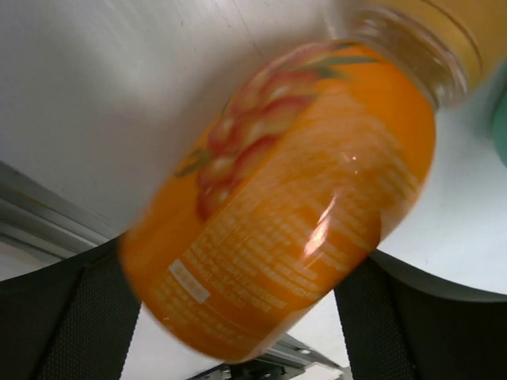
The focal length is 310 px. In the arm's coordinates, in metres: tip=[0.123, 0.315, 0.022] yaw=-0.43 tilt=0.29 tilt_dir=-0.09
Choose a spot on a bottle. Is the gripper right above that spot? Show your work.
Bottle: at (310, 165)
Going straight down, the gripper lands at: (236, 215)
Gap right in the picture ≈ 0.011 m
Gap up in the picture ≈ 0.067 m
Picture right, in the arm's axes = (cos(yaw), sin(yaw)) = (cos(-0.43), sin(-0.43)) = (0.909, -0.417)
Picture up, in the arm's axes = (-sin(yaw), cos(yaw)) = (0.417, 0.909)
Move = gap right · picture right + gap up · picture up = 0.011 · (0.909, -0.417) + 0.067 · (0.417, 0.909) = (0.038, 0.056) m
Goal = tip + move = (0.123, 0.315) + (0.038, 0.056) = (0.161, 0.371) m
Distance to move = √(0.038² + 0.056²) = 0.068 m
Lined up (within 0.02 m)? 0.068 ≥ 0.02, so no
